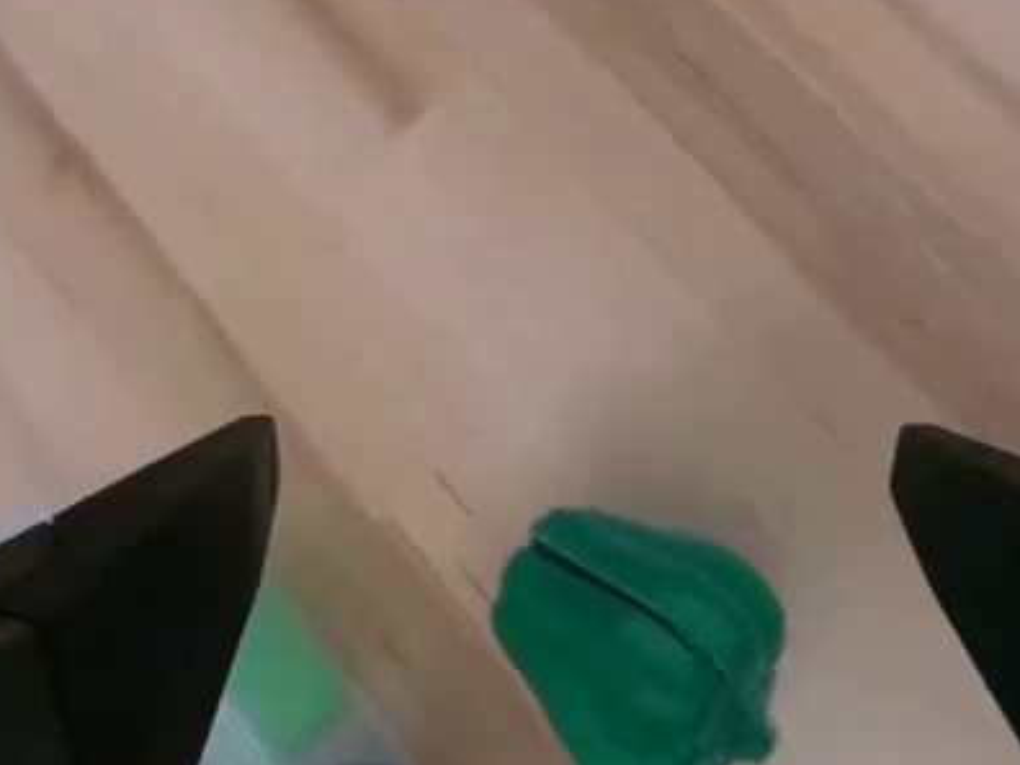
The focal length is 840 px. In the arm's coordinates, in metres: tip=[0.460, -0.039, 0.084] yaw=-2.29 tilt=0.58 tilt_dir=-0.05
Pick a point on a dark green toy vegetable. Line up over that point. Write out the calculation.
Dark green toy vegetable: pixel (642, 634)
Spot straight below the gripper: (680, 429)
Error right in the picture ~ -0.001 m
Error up in the picture ~ -0.033 m
Picture right, in the arm's axes = (cos(yaw), sin(yaw)) = (cos(-2.29), sin(-2.29)) = (-0.659, -0.752)
Picture up, in the arm's axes = (-sin(yaw), cos(yaw)) = (0.752, -0.659)
Move = error right * picture right + error up * picture up = -0.001 * (-0.659, -0.752) + (-0.033) * (0.752, -0.659) = (-0.024, 0.022) m
New position = tip + move = (0.460, -0.039) + (-0.024, 0.022) = (0.436, -0.017) m
Distance to move = sqrt((-0.024)**2 + 0.022**2) = 0.033 m
Lined up before moving (within 0.02 m)? 0.033 >= 0.02, so no
